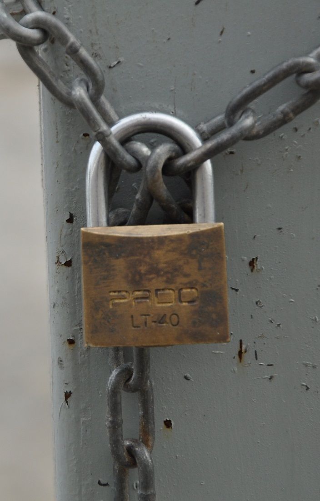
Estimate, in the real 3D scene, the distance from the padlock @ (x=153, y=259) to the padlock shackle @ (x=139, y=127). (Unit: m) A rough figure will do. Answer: It comes to 0.04 metres.
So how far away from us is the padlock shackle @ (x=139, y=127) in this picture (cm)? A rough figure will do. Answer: Looks like 21 centimetres.
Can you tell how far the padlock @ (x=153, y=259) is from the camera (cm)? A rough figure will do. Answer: It's 20 centimetres away.
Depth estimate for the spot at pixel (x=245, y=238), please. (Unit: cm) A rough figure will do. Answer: The depth is 23 centimetres.
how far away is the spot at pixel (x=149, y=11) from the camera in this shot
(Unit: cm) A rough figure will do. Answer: Close to 22 centimetres.
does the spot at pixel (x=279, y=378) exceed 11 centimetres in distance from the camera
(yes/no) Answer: yes
